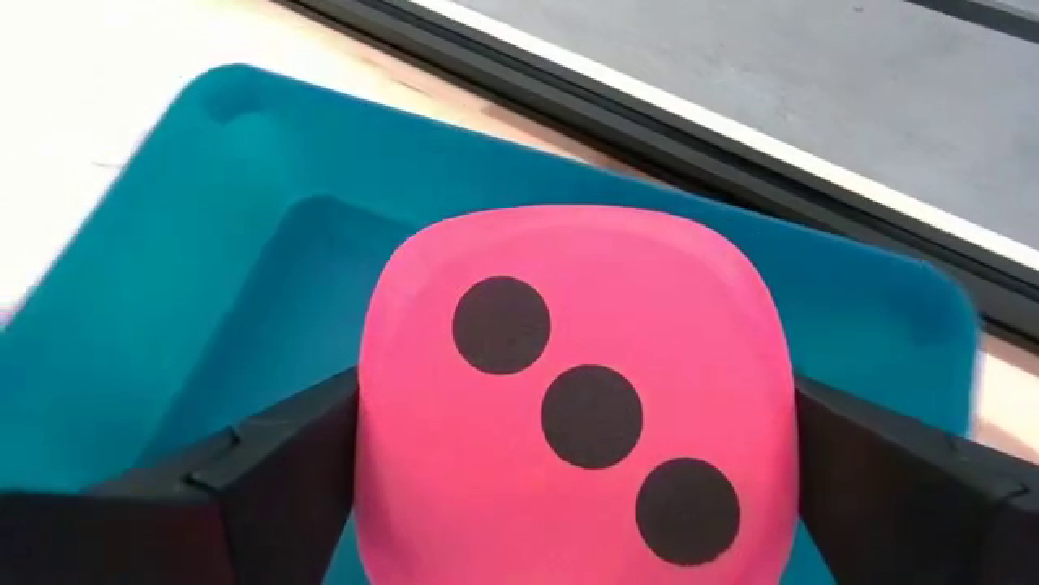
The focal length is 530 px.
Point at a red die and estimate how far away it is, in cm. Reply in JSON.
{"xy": [578, 413], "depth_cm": 8.5}
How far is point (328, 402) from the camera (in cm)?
8.4
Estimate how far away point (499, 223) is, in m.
0.092
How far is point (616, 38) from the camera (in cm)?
136.0
